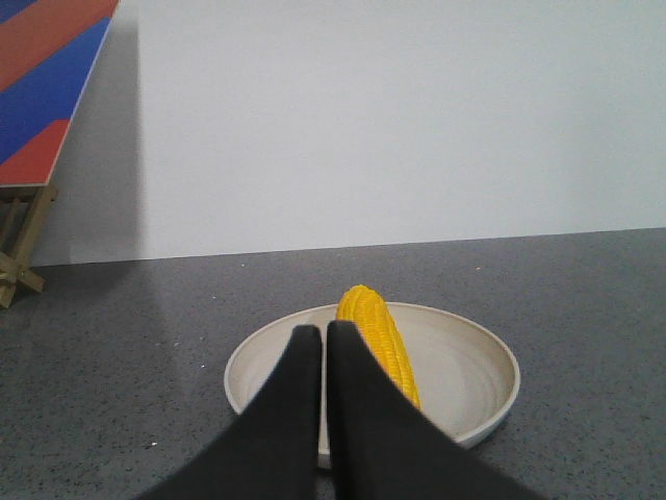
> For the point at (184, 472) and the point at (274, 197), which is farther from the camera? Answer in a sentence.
The point at (274, 197) is the more distant one.
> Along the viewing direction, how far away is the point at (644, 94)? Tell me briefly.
658 mm, roughly.
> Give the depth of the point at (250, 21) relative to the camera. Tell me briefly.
630 mm from the camera.
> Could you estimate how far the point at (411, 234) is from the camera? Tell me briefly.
Roughly 701 mm from the viewpoint.
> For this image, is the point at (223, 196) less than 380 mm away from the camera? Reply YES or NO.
NO.
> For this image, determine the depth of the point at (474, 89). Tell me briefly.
Looks like 653 mm.
